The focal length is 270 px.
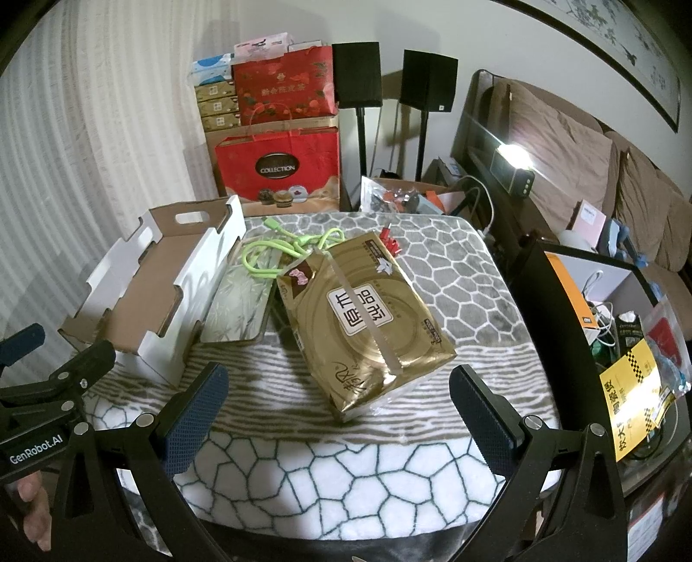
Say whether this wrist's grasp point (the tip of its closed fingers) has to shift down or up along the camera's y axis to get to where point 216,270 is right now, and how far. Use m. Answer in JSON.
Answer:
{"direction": "up", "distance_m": 0.055}

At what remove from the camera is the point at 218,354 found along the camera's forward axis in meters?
0.235

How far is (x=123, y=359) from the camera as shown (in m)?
0.173

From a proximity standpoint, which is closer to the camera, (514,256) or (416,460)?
(416,460)

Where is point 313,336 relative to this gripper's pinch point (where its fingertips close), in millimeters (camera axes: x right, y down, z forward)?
(-19, -2, 53)

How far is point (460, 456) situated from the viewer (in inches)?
6.38

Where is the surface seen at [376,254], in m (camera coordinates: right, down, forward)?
(0.030, -0.026, 0.217)

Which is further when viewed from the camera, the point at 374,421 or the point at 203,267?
the point at 203,267

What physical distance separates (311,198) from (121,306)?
559mm

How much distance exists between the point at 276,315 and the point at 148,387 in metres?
0.160

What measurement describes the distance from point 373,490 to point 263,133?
747 mm

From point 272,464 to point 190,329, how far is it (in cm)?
15.3

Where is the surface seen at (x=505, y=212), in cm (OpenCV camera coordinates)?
(37.2, -16.7, 49.9)

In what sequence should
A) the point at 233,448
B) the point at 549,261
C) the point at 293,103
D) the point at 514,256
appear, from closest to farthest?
1. the point at 233,448
2. the point at 549,261
3. the point at 514,256
4. the point at 293,103

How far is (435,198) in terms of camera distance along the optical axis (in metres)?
0.739

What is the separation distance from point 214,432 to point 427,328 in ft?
0.624

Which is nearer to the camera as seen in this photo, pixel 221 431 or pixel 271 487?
pixel 271 487

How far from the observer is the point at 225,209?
34.4cm

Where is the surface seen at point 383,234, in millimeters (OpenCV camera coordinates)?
(52, -61, 308)

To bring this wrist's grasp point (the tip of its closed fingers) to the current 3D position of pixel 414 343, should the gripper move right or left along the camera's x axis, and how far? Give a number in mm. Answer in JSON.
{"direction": "right", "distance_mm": 50}

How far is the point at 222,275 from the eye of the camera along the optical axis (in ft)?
0.987

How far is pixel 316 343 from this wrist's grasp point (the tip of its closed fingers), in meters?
0.053

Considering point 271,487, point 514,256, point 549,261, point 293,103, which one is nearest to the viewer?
point 271,487

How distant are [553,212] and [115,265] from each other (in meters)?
1.118

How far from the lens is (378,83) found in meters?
0.604

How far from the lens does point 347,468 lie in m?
0.163

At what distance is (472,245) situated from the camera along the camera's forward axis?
34.6cm
